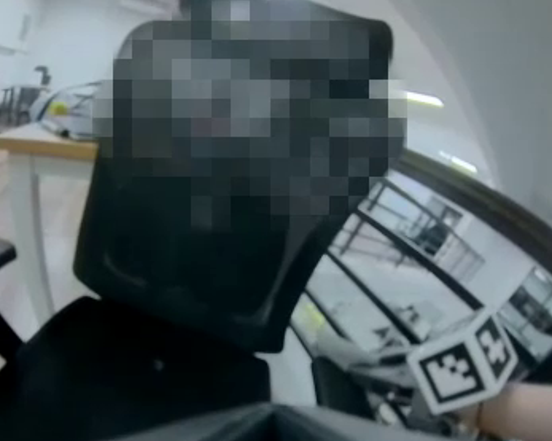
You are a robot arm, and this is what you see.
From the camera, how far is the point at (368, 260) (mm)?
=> 2763 mm
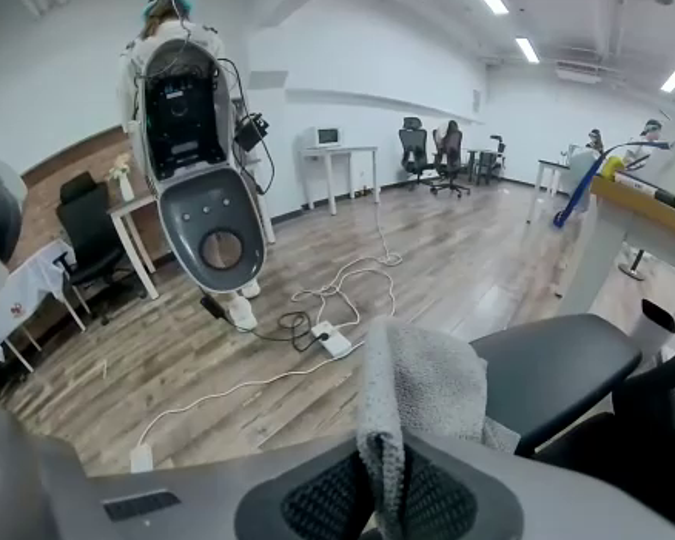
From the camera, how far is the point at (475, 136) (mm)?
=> 4763 mm
